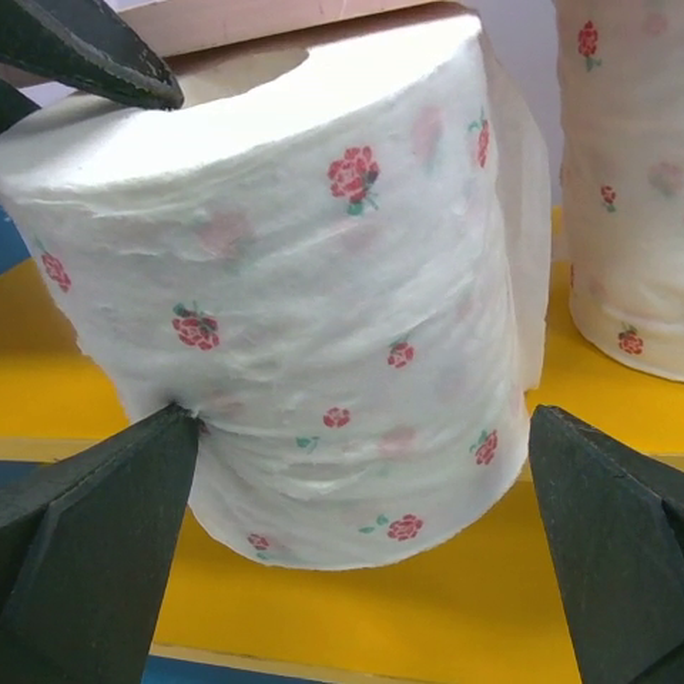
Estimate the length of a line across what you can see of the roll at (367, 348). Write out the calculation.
Real span ≈ 12.9 cm
Edge pixels: (206, 55), (465, 525)
Span in pixels = √((465 - 206)² + (525 - 55)²) = 537 px
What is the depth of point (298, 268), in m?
0.109
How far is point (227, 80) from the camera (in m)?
0.143
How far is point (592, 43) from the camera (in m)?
0.164
